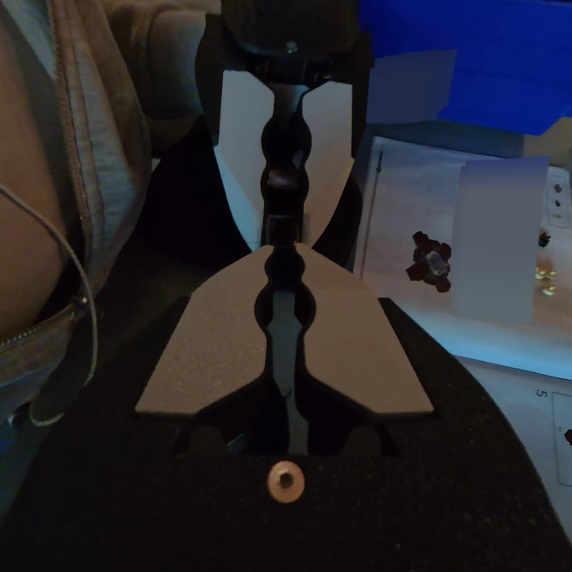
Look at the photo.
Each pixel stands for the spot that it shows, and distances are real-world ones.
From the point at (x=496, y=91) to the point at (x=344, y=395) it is 30.8 centimetres.
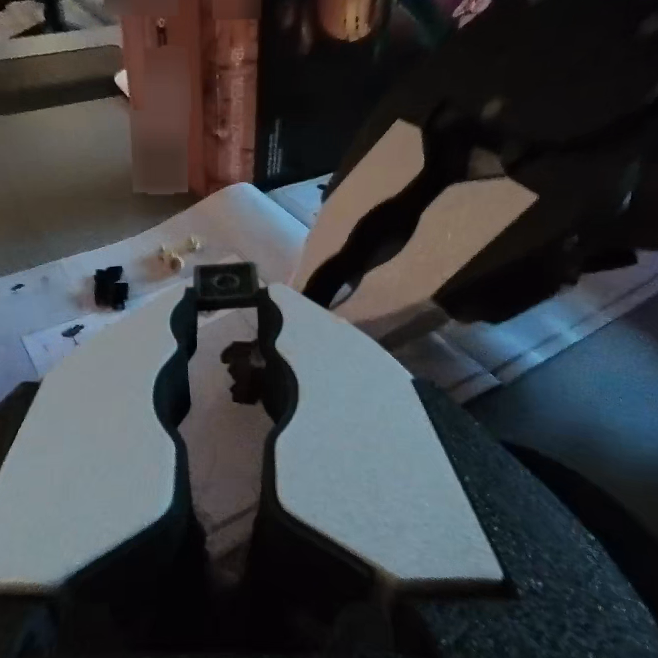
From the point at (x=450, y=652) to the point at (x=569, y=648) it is 1.3 centimetres.
